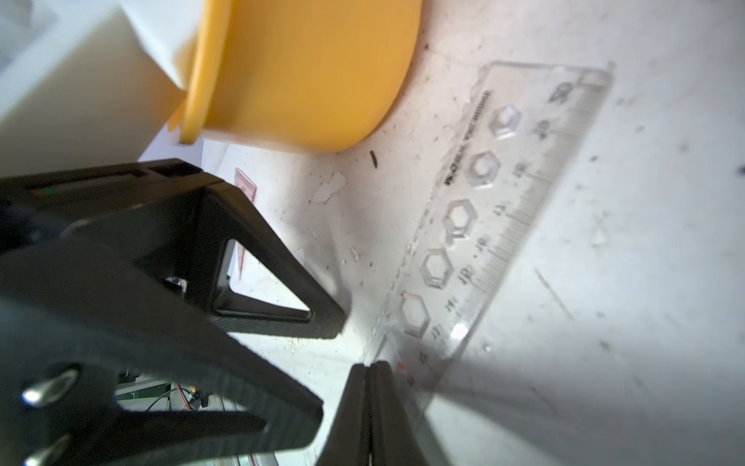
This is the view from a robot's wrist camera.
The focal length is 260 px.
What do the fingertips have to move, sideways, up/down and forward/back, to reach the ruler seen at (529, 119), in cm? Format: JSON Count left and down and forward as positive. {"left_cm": -4.1, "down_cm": -8.1, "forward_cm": 0.9}
